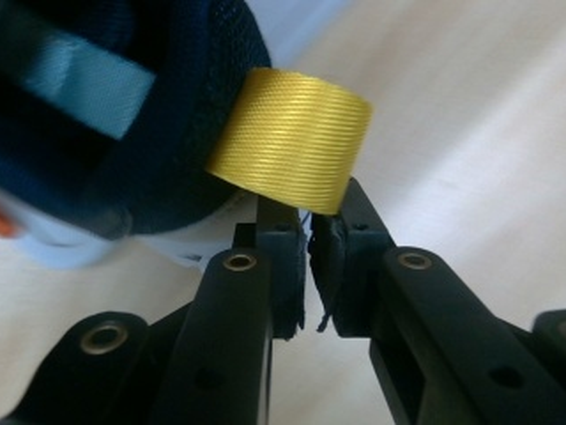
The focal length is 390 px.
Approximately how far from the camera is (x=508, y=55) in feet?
0.617

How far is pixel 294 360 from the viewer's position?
0.585 feet

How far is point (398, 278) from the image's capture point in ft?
0.241

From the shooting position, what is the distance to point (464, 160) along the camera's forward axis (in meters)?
0.185

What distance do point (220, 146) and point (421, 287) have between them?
5.8 centimetres

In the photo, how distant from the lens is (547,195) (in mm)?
187

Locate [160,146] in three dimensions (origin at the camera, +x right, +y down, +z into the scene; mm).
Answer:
(-28, -15, 89)

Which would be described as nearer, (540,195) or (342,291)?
(342,291)

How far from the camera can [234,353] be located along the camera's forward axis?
0.057 metres

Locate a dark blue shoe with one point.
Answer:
(124, 133)

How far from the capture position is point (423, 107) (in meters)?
0.185

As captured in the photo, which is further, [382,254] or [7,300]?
[7,300]

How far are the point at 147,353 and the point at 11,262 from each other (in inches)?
5.90

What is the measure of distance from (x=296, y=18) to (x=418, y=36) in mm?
61

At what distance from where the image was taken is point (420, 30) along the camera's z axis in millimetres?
186

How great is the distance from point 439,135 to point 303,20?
8.4 cm

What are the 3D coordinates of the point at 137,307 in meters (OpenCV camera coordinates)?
(-0.067, 0.043, 0.175)
